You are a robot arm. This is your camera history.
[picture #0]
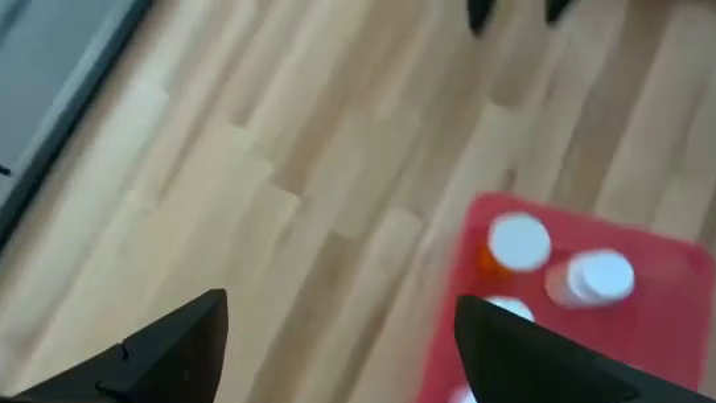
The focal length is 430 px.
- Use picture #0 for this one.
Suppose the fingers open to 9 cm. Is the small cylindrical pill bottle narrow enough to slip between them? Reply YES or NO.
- YES
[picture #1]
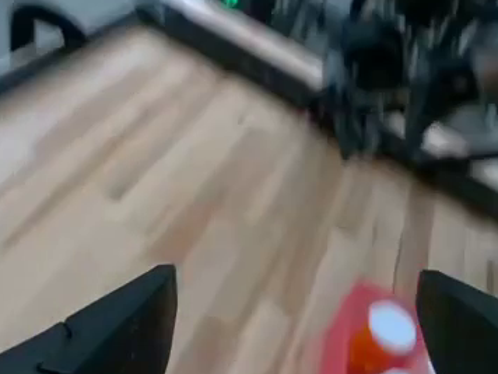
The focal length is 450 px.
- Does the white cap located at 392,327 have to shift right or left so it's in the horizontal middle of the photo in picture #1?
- left
